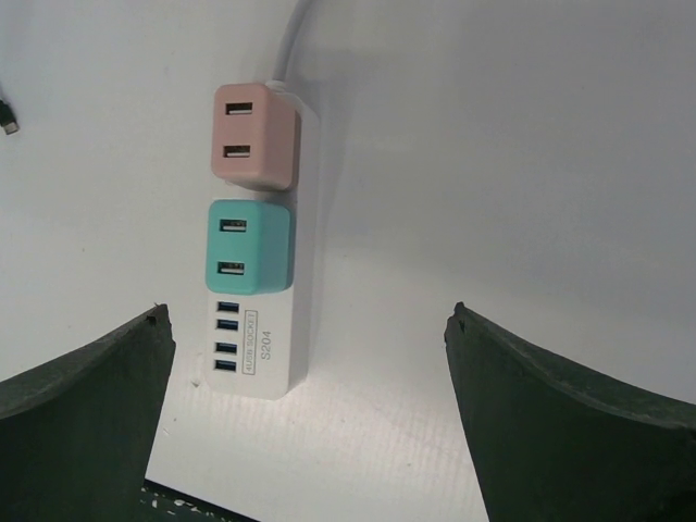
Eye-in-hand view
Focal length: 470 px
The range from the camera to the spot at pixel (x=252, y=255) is 192 mm.
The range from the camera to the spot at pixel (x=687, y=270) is 227 mm.
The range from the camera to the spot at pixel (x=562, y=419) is 83 mm.
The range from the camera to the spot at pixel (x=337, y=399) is 262 mm.
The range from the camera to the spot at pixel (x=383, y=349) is 257 mm.
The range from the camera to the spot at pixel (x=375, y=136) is 257 mm.
